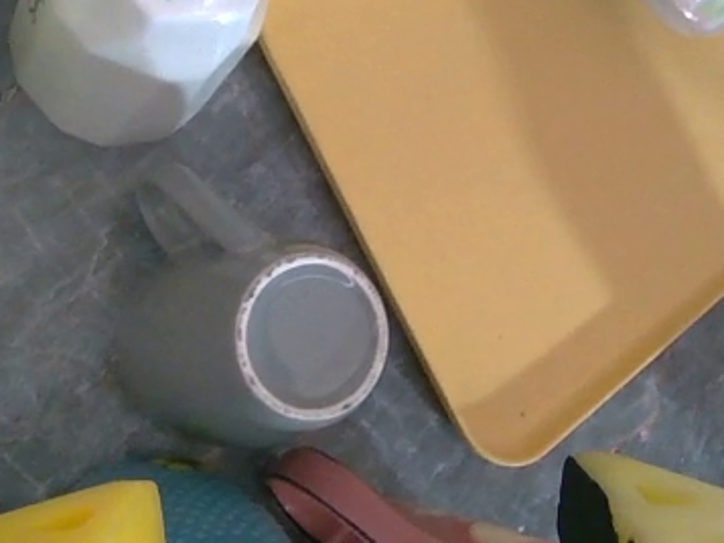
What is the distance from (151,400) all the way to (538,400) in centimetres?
20.2

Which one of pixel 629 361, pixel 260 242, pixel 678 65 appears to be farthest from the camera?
pixel 678 65

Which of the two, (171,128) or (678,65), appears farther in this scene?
(678,65)

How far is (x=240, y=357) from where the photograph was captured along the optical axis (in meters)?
0.238

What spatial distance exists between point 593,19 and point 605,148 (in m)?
0.080

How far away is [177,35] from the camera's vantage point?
23.9 centimetres

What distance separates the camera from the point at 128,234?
0.328 m

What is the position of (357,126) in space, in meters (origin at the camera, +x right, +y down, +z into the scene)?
(-0.002, -0.070, 0.381)

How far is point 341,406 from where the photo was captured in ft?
0.827

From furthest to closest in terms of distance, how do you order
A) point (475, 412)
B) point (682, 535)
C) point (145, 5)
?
point (475, 412)
point (145, 5)
point (682, 535)

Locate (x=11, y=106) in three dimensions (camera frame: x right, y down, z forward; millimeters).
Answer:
(-140, -66, 310)

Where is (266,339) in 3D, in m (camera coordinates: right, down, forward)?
(-0.029, 0.020, 0.244)

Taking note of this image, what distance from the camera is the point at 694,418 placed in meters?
0.469

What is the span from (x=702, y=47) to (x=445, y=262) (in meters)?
0.255

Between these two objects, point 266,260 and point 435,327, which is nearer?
point 266,260

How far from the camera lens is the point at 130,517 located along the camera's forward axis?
0.274 feet

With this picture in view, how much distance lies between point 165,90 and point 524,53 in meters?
0.238

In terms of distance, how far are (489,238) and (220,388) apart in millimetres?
203

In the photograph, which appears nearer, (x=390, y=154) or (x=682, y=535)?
(x=682, y=535)

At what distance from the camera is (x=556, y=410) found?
41.8cm

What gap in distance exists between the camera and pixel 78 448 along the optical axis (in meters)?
0.310

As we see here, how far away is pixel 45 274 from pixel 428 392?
7.17 inches

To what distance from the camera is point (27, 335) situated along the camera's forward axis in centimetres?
30.5
